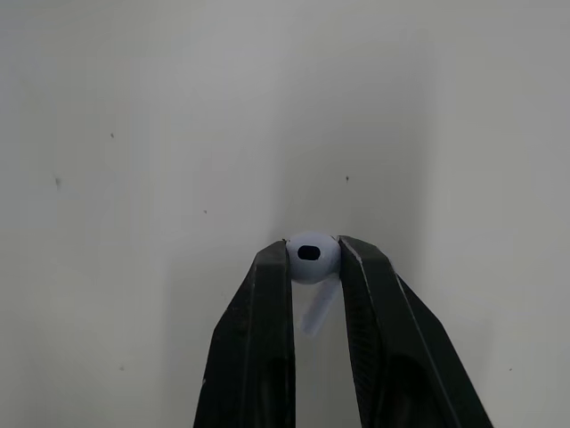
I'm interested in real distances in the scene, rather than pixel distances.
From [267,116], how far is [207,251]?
0.044 m

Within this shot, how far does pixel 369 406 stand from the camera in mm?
69

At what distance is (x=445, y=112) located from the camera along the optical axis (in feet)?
0.349

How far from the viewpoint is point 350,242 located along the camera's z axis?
0.312 ft

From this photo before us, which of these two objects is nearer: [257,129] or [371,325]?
[371,325]

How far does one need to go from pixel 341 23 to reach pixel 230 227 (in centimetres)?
6.8

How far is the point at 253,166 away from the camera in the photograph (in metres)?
0.105

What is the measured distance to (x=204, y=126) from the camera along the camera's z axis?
103mm

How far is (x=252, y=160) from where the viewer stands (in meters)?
0.105

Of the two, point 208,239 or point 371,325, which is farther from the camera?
point 208,239

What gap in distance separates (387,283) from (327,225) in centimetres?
3.8

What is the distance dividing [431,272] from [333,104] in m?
0.061

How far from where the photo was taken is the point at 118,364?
0.110 m

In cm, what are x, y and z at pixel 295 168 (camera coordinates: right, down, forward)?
(0.3, -1.4, 10.5)

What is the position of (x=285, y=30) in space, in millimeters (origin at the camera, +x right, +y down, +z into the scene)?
(0, -54, 100)

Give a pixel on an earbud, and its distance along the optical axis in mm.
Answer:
(312,252), 97 mm

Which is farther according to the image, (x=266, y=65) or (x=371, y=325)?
(x=266, y=65)

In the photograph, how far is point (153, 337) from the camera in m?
0.109
